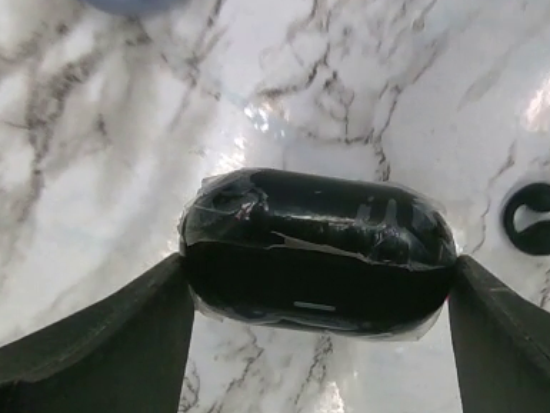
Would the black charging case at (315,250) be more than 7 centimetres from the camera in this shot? Yes
